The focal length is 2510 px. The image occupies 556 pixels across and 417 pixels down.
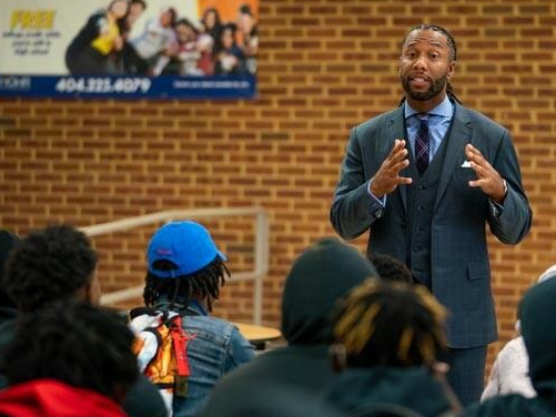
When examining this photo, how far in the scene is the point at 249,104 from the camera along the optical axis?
17250 mm

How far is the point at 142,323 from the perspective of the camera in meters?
7.68

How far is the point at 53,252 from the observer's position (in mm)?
6420

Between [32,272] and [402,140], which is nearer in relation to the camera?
[32,272]

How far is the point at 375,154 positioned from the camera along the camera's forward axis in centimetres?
906

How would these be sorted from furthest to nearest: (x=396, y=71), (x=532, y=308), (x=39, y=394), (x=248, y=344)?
(x=396, y=71) → (x=248, y=344) → (x=532, y=308) → (x=39, y=394)

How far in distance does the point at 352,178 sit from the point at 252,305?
8.29 m

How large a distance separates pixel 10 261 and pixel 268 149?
10.8 meters

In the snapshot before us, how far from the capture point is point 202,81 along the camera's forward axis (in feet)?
56.7

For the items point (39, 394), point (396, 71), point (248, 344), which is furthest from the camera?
point (396, 71)

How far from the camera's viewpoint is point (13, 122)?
17874 millimetres

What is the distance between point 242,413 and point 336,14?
14048 mm

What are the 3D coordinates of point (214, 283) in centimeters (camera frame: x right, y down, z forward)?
(-20, 24, 803)

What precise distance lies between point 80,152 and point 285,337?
40.5ft

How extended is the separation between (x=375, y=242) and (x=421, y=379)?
15.7 feet

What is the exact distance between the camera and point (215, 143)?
1735 cm

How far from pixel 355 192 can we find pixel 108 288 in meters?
9.21

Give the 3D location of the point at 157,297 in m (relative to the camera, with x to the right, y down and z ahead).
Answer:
(-0.39, 0.29, 8.11)

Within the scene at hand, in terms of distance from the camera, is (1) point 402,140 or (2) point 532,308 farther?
(1) point 402,140

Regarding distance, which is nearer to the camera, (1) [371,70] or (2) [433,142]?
(2) [433,142]

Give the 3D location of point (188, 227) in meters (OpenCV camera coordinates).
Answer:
(-0.29, 0.06, 8.01)

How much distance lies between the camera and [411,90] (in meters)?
8.86

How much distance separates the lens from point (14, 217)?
17.9m
